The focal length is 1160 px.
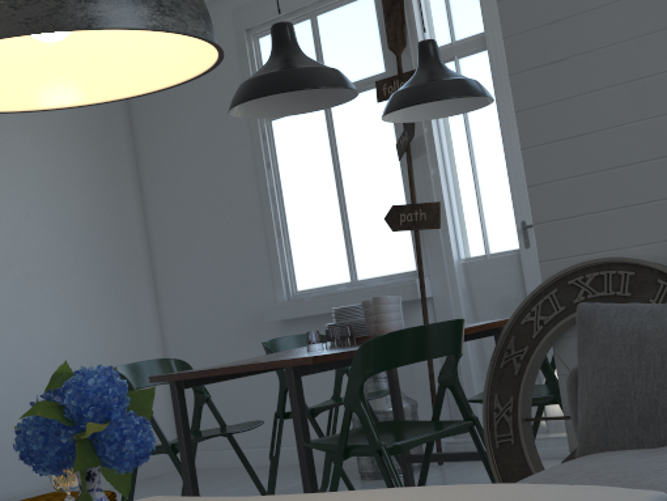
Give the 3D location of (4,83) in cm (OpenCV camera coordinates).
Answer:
(-66, -33, 233)

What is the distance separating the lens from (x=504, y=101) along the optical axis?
731 centimetres

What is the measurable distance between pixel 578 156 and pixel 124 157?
6.03 meters

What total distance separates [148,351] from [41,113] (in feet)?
6.93

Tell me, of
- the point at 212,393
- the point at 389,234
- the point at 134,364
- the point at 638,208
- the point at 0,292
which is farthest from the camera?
the point at 212,393

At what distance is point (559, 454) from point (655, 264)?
319 centimetres

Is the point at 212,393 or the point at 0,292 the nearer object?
the point at 0,292

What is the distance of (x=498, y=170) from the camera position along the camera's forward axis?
746 cm

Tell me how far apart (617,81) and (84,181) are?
6.01 meters

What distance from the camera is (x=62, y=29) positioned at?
1809mm

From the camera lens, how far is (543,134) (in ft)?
14.6

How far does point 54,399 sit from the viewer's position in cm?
198

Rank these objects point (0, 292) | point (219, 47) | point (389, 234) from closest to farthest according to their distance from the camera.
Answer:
point (219, 47) → point (389, 234) → point (0, 292)

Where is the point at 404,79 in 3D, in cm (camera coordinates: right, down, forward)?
(47, -114, 768)

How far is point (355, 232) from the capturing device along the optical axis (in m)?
8.32

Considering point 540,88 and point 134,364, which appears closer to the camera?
point 540,88

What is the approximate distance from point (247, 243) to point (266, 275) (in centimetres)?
30

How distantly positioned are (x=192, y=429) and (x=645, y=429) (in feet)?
11.1

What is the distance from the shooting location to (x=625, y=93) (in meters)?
4.20

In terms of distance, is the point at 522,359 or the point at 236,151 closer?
the point at 522,359

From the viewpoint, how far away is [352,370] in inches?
173

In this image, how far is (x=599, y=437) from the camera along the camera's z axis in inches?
141

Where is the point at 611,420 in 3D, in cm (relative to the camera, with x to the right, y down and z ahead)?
(85, 52, 355)
